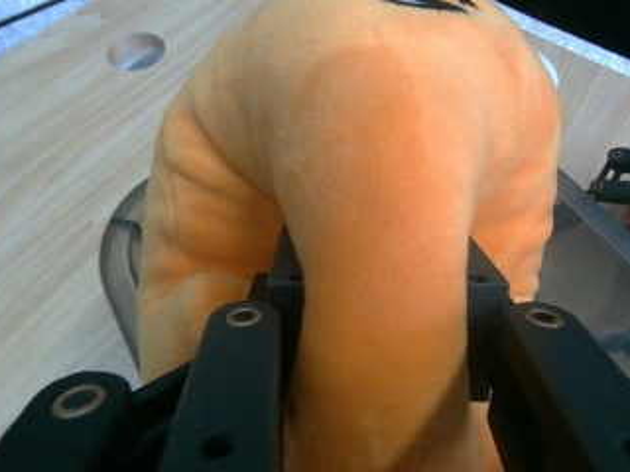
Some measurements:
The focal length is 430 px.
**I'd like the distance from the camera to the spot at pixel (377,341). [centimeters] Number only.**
7.3

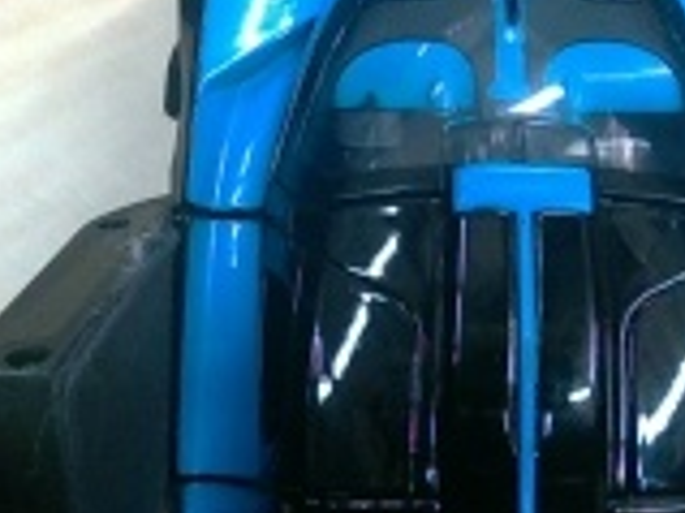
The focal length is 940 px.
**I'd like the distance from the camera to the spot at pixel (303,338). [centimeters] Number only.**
8.1

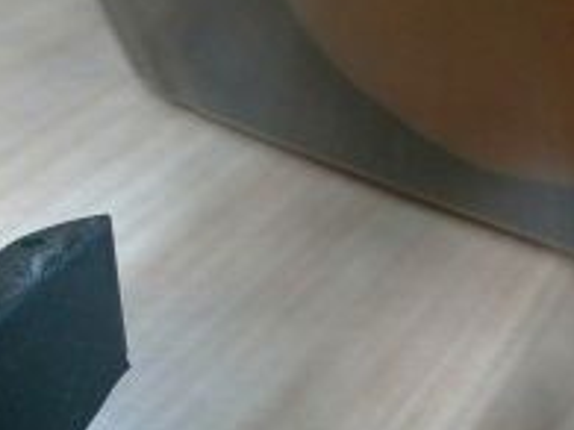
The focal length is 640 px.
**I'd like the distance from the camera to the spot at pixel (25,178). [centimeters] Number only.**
16.0

